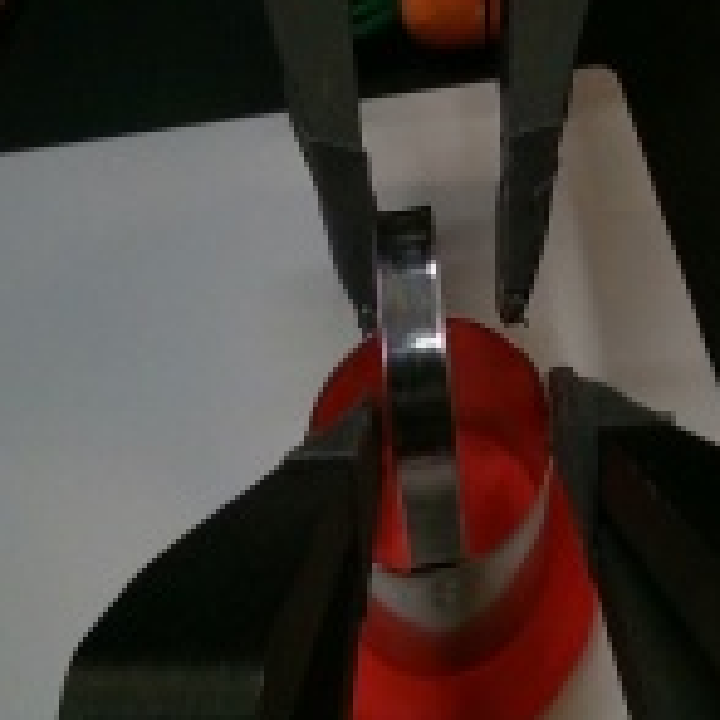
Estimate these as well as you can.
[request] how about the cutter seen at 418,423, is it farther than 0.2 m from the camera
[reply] No.
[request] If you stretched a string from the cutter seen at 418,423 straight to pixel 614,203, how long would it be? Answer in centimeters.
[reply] Approx. 14 cm.
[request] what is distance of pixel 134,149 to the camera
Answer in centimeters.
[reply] Approx. 31 cm.
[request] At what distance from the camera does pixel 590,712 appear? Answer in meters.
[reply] Approx. 0.16 m.
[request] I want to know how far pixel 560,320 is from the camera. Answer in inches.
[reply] Approx. 9 in.
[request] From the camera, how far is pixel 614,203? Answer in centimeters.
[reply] Approx. 25 cm.
